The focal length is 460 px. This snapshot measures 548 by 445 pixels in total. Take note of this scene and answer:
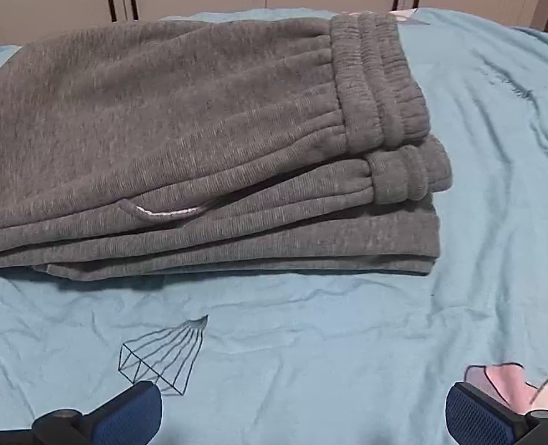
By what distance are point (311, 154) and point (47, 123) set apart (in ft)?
0.748

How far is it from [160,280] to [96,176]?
0.290 feet

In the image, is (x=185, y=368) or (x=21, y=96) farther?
(x=21, y=96)

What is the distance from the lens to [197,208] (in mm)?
291

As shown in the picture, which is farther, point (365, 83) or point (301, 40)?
point (301, 40)

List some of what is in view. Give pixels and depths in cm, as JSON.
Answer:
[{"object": "bedsheet", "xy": [514, 242], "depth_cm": 32.6}, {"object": "grey pants", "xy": [197, 149], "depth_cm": 29.0}, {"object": "bed", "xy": [514, 292], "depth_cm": 29.9}]

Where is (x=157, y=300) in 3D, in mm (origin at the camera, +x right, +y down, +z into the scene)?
(-82, 53, 314)

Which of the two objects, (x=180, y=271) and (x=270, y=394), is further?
(x=180, y=271)

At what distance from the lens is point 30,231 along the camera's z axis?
282mm

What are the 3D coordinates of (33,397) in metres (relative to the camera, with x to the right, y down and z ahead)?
(-0.160, 0.109, 0.260)

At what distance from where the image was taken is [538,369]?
26.0cm

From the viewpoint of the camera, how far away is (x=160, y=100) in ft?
1.187

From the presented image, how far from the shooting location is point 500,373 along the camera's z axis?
25.9 cm

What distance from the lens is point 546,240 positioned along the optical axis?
33.3cm

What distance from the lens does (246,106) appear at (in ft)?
1.131

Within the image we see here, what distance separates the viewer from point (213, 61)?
36.6 centimetres

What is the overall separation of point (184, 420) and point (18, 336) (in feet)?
0.461

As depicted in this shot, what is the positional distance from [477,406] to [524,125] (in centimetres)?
40.5
